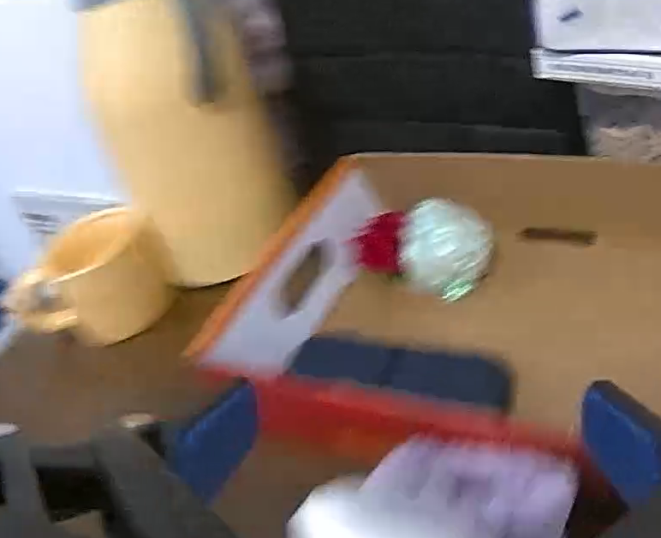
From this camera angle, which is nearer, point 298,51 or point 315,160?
point 298,51

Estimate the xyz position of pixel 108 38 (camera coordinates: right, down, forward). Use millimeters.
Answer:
(-170, -167, 433)

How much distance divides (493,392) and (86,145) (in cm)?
91.3

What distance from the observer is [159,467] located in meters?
0.083

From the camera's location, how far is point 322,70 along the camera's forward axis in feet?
1.822

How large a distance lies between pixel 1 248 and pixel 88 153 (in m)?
0.720

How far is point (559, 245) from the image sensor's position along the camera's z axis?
457 millimetres

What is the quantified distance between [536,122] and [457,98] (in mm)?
69

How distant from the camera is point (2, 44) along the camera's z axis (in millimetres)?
986

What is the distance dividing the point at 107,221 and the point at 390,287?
25.7 centimetres

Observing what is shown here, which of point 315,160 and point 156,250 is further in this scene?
point 315,160

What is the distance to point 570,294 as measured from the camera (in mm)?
418

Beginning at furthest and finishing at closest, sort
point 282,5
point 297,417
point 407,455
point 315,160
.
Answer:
point 315,160 > point 282,5 > point 297,417 > point 407,455

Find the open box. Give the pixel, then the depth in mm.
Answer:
(634,298), 396 mm

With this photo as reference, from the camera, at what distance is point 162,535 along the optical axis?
6.7 centimetres

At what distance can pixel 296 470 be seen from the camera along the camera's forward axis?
377mm

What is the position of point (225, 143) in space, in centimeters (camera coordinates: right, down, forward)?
(-8.3, -9.6, 48.4)

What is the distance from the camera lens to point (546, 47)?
0.383m
